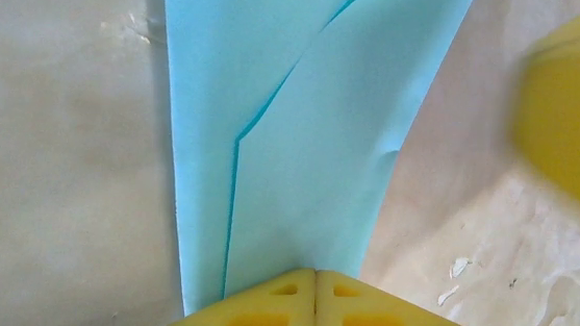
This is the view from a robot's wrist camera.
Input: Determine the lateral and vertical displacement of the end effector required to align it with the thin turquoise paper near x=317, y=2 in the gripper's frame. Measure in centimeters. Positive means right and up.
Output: 0.0, 6.1
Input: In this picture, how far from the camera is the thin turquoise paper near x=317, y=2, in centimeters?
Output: 8.2
